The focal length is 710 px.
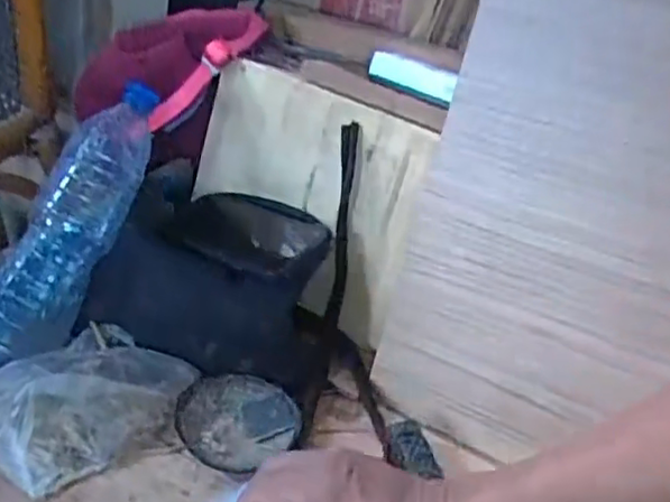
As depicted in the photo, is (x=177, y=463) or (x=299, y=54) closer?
(x=177, y=463)

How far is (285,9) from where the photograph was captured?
0.730 m

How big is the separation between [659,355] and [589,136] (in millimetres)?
165

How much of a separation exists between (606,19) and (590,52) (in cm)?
2.3

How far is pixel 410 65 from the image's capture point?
659mm

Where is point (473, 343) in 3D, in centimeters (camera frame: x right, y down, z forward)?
(11.4, 7.6, 59.5)

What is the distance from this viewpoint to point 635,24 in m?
0.496

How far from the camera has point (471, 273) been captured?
0.589m

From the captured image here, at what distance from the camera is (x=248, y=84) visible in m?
0.695

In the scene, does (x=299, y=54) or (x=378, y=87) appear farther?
(x=299, y=54)

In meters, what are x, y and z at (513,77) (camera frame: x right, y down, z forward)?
(0.134, -0.130, 0.543)

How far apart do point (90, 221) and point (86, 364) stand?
0.124 m

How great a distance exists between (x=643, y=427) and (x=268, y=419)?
1.035 ft

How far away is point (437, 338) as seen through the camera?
0.610 m

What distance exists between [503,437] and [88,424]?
0.337 metres

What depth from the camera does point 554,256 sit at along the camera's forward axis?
0.550 m

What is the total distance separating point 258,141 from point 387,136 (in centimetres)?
13.6

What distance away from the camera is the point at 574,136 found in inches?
21.10

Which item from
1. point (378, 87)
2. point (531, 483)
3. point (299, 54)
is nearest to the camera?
point (531, 483)

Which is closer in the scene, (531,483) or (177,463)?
(531,483)

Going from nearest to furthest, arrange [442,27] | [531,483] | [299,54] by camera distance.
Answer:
[531,483] < [299,54] < [442,27]

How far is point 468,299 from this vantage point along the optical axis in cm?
59.2

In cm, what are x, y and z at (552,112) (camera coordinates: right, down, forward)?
(16.2, -10.3, 53.9)
